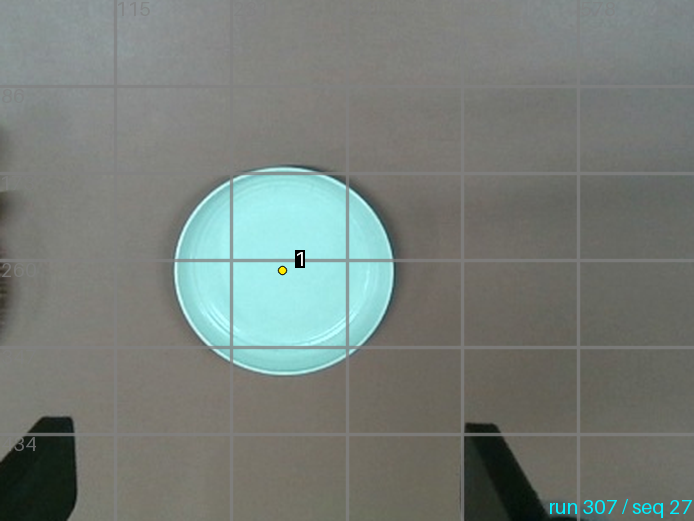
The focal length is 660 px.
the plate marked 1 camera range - 62 centimeters
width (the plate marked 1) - 20 centimeters
